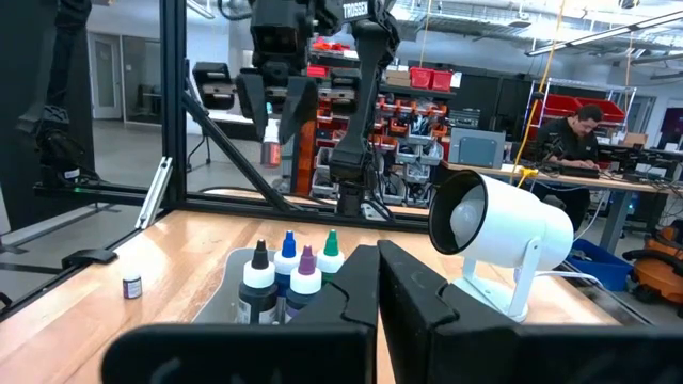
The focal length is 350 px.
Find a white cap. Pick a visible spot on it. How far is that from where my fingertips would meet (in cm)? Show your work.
Where the fingertips would meet: pixel (377, 252), depth ~ 10.9 cm
White cap: pixel (259, 277), depth ~ 29.5 cm
Ahead = object depth - fingertip depth = 29.5 - 10.9 = 18.6 cm
Right of the fingertips ~ -8.2 cm
Down from the fingertips ~ 5.4 cm
Straight-line distance = sqrt(ahead**2 + right**2 + down**2) = sqrt(18.6**2 + (-8.2)**2 + 5.4**2) = 21.0 cm
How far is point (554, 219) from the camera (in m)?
0.419
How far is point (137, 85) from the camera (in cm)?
463.3
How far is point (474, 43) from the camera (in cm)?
457.3
